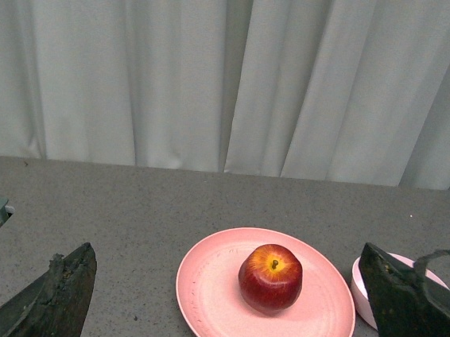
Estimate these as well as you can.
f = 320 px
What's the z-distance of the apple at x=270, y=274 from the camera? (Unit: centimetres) 37.3 centimetres
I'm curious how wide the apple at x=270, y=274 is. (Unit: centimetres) 8.2 centimetres
